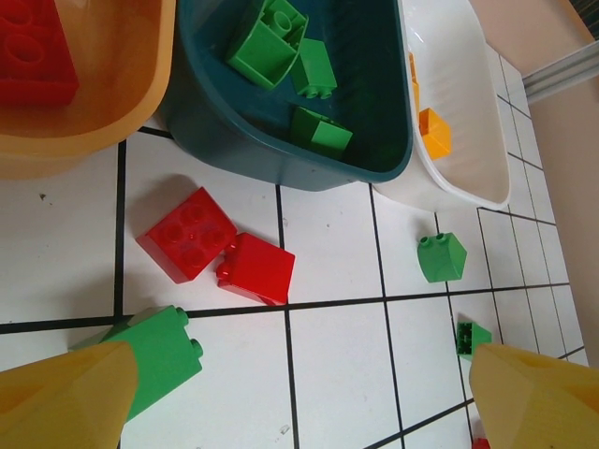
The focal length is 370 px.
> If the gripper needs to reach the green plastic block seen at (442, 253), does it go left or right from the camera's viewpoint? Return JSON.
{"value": "right"}
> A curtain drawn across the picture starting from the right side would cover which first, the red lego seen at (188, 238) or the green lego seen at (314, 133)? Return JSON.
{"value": "the green lego"}
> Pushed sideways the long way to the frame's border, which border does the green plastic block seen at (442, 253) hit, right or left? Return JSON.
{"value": "left"}
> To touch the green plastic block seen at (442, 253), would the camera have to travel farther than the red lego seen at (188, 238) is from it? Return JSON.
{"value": "yes"}
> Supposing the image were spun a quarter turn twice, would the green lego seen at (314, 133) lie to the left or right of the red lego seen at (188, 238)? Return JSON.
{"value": "left"}
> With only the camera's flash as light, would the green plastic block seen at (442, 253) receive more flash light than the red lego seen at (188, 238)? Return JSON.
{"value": "no"}
